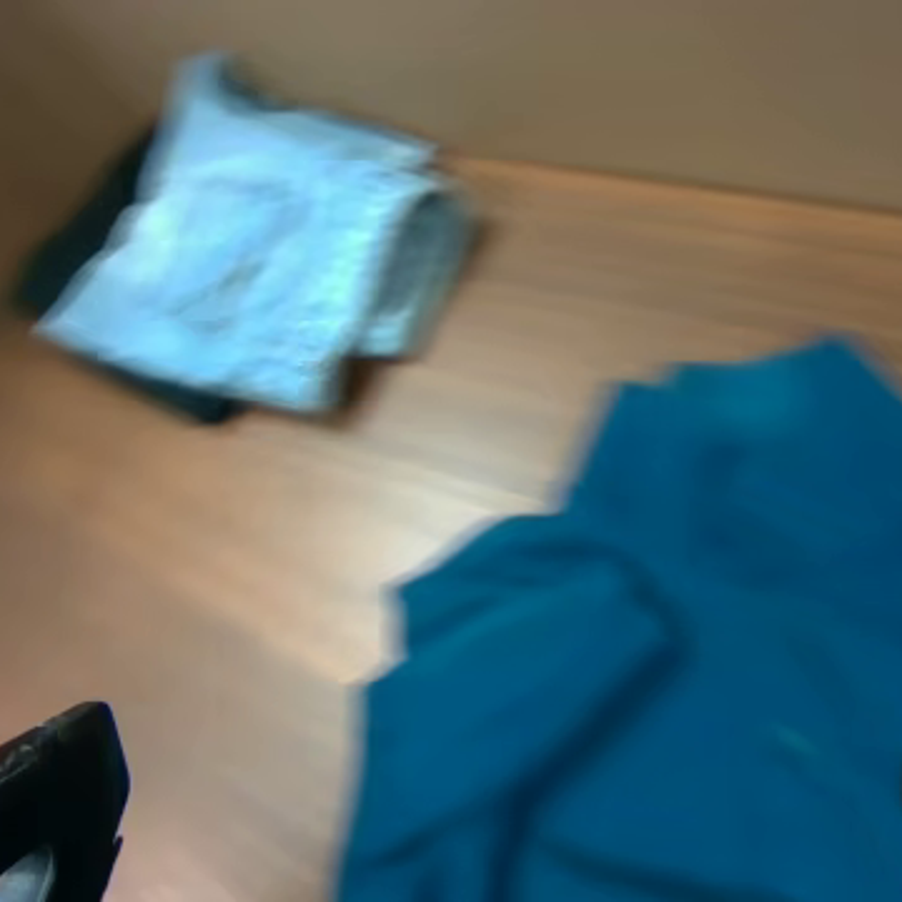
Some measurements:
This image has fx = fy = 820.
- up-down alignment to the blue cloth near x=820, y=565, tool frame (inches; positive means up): -5.5
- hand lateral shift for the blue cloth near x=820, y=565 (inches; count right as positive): 5.4
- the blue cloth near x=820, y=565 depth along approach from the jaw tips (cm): 26.0
